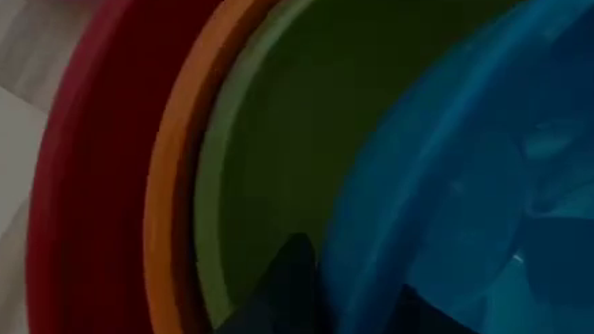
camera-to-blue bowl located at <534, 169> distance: 12.4 cm.
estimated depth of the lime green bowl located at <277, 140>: 14.3 cm.
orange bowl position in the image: <170, 194>
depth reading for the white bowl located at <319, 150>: Not found.
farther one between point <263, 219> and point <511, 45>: Point <263, 219>.
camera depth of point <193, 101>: 11.7 cm.
